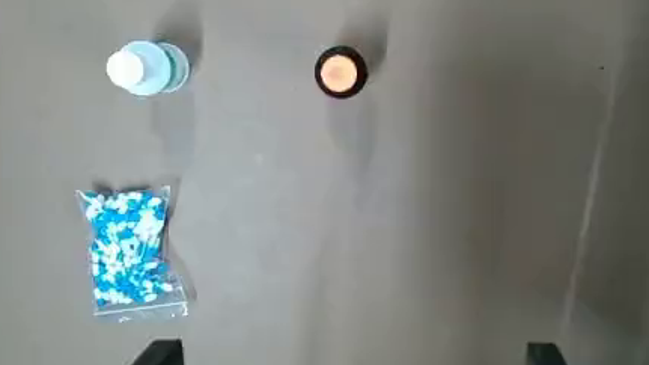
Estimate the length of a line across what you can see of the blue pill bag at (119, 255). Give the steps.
Real size ≈ 7.5 cm
Opposite edges: (88, 260), (164, 248)
Apparent size = √((164 − 88)² + (260 − 248)²) = 77 px
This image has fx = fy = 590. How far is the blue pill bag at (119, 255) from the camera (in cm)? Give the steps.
Distance = focal length × real size ÷ apparent size = 590 × 7.5 ÷ 77 = 57.5 cm
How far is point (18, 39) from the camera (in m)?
0.545
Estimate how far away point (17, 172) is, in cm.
56.6
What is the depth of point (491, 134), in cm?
57.8
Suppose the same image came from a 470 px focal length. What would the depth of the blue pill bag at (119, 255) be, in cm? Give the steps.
Distance = focal length × real size ÷ apparent size = 470 × 7.5 ÷ 77 = 45.8 cm
